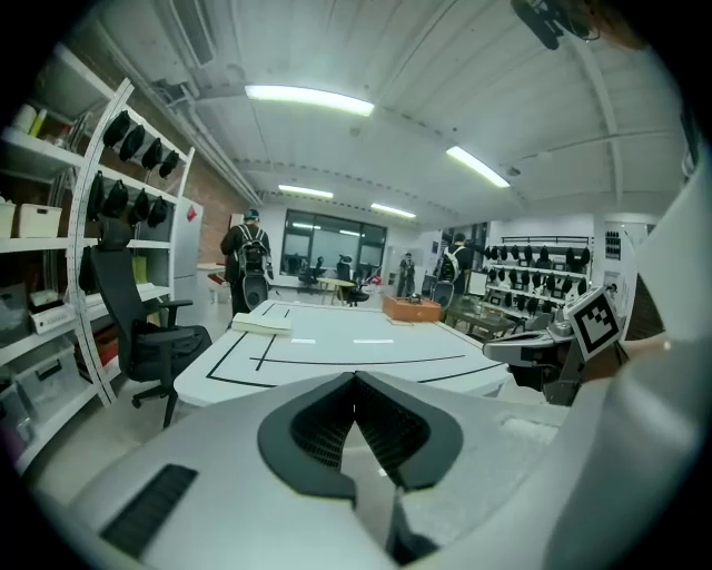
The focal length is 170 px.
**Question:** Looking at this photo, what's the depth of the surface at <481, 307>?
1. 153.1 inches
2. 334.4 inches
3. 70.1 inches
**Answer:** 3

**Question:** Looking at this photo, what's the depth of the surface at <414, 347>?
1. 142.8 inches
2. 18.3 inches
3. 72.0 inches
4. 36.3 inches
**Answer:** 2

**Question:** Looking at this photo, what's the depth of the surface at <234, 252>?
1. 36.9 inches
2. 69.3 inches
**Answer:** 2

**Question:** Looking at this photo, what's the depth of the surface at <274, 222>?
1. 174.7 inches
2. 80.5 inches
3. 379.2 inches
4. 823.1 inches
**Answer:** 1

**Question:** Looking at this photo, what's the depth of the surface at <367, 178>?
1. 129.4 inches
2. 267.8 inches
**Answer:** 1

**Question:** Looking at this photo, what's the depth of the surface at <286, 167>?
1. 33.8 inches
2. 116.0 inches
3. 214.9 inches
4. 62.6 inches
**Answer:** 2

